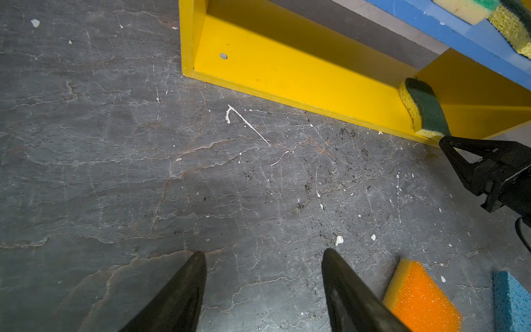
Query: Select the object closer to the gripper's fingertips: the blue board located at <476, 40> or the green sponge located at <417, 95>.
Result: blue board
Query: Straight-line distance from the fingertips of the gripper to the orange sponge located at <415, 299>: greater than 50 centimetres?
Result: Nope
